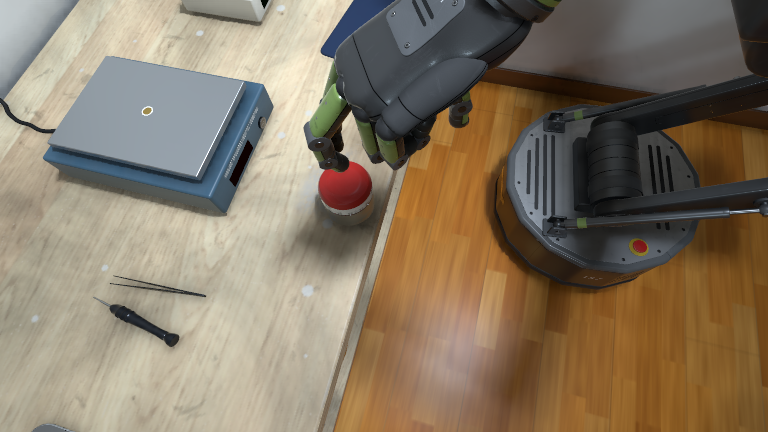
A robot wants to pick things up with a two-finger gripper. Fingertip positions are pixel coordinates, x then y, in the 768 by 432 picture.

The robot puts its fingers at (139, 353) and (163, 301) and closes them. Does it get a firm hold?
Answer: Yes

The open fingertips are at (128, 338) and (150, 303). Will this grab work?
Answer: Yes

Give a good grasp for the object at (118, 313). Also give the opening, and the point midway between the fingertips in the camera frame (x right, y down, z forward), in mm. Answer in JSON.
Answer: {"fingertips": [[130, 335], [149, 307]], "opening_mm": 34, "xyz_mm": [-278, 120, 466]}

